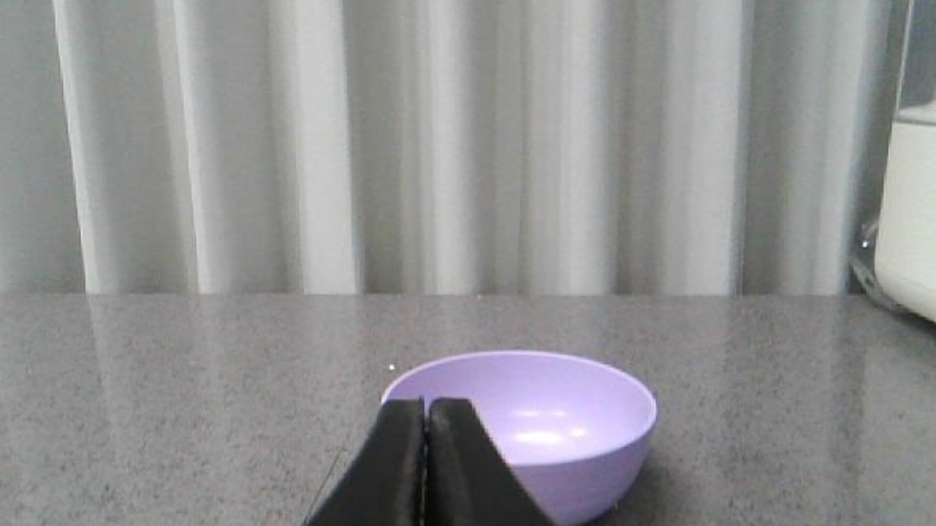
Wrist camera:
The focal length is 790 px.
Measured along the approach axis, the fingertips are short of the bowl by 10.8 inches.
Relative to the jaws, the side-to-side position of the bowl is 3.1 inches to the right.
